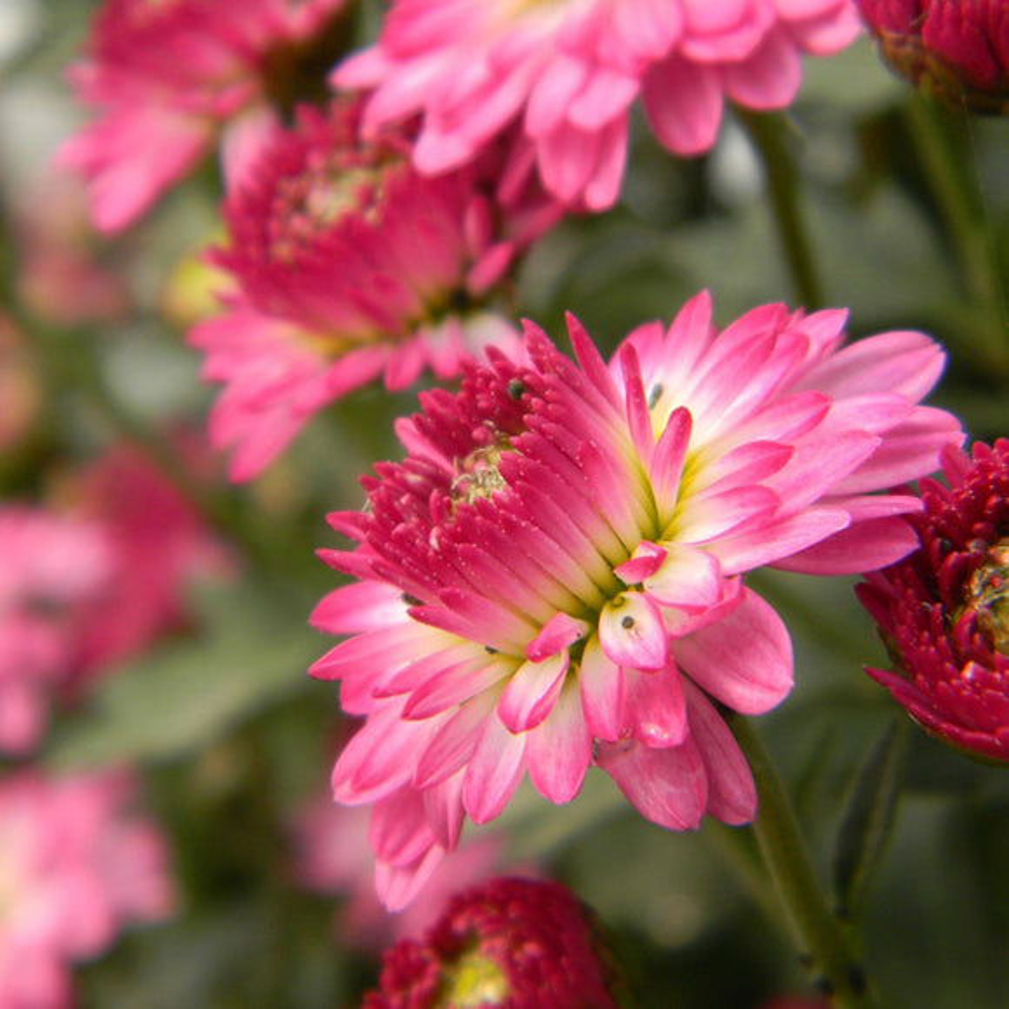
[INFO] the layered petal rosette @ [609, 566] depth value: 0.135 metres
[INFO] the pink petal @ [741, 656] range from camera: 0.126 metres
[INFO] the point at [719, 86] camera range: 0.156 metres
